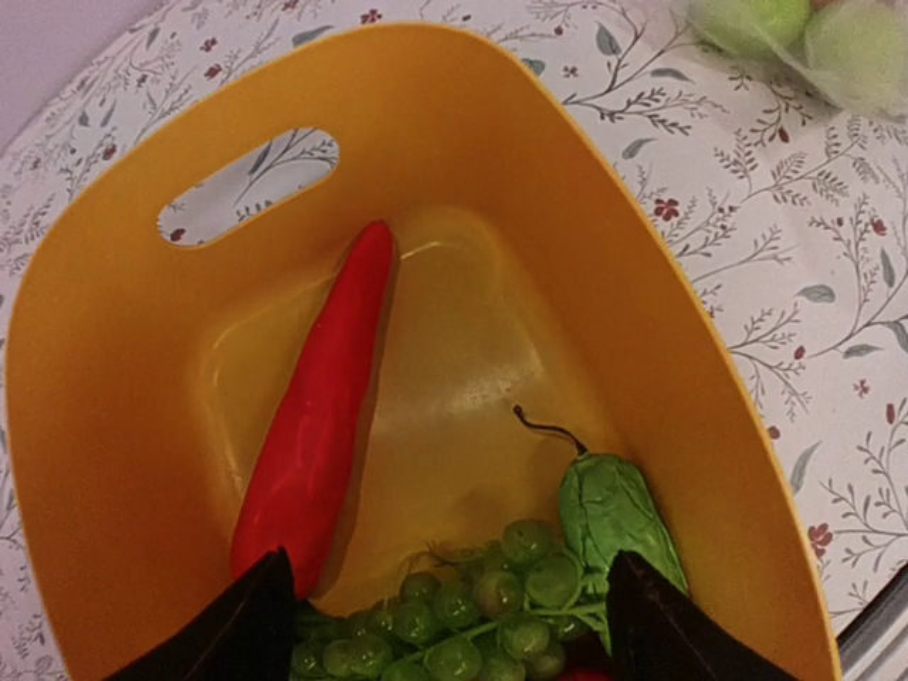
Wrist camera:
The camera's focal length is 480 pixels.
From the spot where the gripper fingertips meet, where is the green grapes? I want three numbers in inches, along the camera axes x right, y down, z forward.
0.4, 2.1, 2.7
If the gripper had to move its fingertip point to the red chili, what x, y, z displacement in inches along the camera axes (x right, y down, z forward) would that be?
-2.0, -0.6, 3.6
